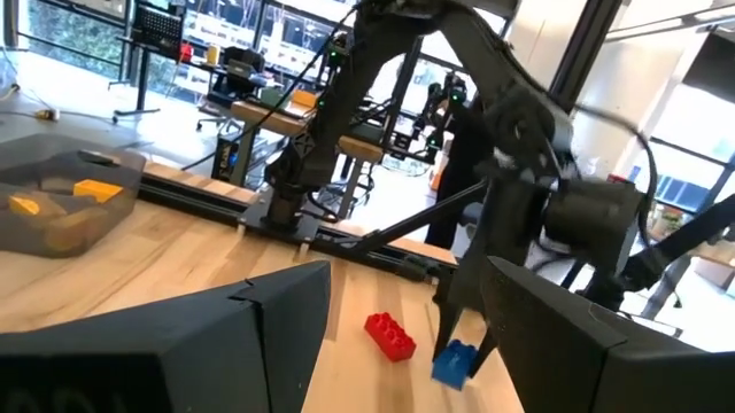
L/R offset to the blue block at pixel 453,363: right by 7 cm
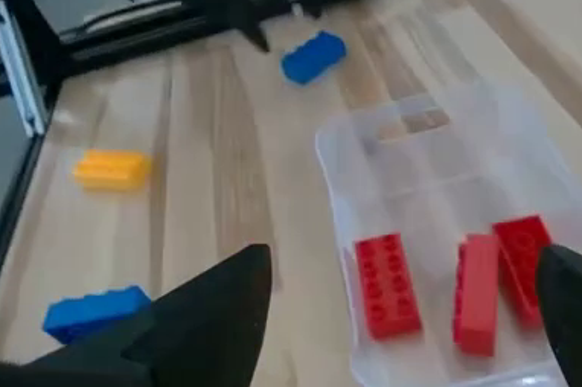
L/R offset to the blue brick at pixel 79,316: left by 19 cm
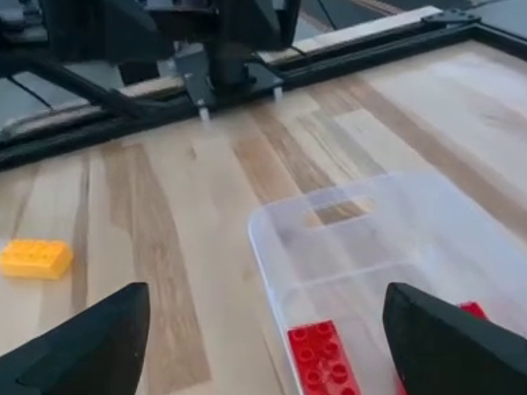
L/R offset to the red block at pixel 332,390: right by 5 cm
